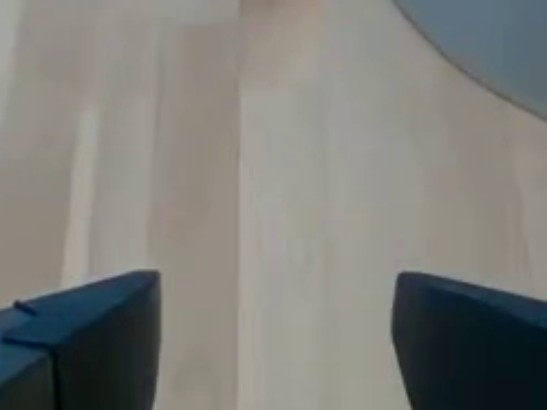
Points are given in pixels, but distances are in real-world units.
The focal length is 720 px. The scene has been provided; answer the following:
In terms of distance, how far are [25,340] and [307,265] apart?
0.304 meters

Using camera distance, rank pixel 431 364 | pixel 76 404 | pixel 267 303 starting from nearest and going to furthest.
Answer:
pixel 76 404 < pixel 431 364 < pixel 267 303

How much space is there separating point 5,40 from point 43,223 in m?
0.137

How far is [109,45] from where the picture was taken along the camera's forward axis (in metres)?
0.435

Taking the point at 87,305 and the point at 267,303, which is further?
the point at 267,303

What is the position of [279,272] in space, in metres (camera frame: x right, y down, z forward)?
(0.002, 0.034, 0.365)

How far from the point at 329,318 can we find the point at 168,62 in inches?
7.17

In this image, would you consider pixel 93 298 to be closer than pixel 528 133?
Yes

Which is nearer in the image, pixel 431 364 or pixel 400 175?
pixel 431 364

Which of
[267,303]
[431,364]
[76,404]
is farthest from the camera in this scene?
[267,303]

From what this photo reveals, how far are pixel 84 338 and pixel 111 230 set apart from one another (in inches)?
12.70

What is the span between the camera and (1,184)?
0.404 meters

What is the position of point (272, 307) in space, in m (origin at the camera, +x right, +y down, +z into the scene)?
(-0.002, 0.051, 0.358)

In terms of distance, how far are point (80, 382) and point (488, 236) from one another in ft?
1.040

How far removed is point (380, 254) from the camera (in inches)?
14.29

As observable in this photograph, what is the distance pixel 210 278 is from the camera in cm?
36.7

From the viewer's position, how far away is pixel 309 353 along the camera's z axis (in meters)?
0.347

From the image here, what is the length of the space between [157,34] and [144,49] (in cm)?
1.4

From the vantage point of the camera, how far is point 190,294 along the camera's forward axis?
14.36 inches

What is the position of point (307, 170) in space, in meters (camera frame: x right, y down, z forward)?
(0.017, -0.018, 0.385)

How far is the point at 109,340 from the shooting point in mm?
77

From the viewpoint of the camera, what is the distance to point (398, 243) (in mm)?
364

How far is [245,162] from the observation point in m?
0.392
